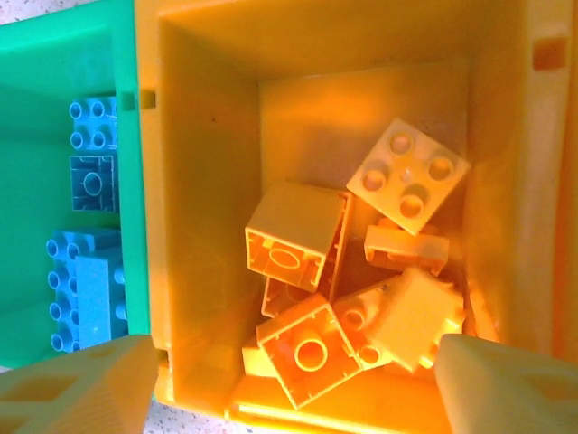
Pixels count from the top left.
### Tell me how far the end effector's fingertips are from the yellow lego at pixel <410, 172>. I need it in m. Return JSON.
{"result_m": 0.075}

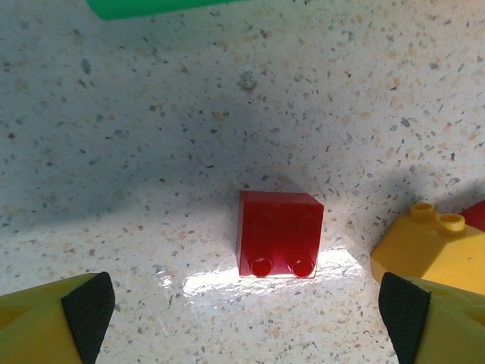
### Tell me how far the end effector's fingertips are from the red lego at pixel <280, 224>. I need it in m. Return JSON.
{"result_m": 0.031}

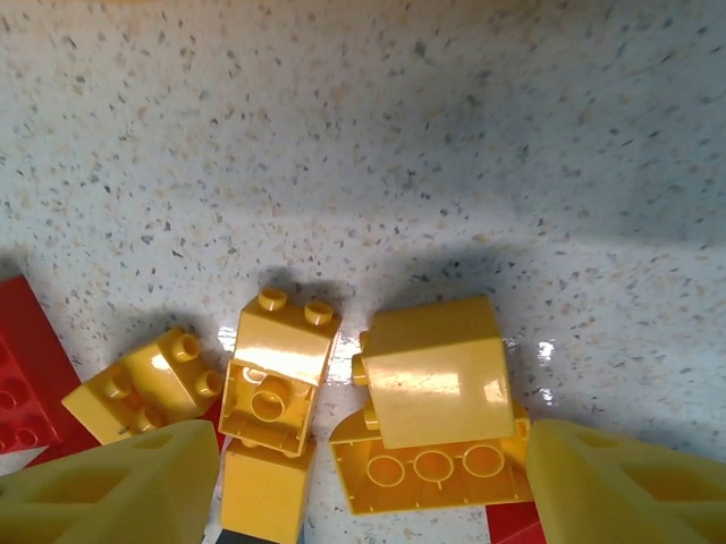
### Tell me how far the end effector's fingertips are from the red lego at pixel <39, 376>. I need it in m. Return JSON.
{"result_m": 0.144}

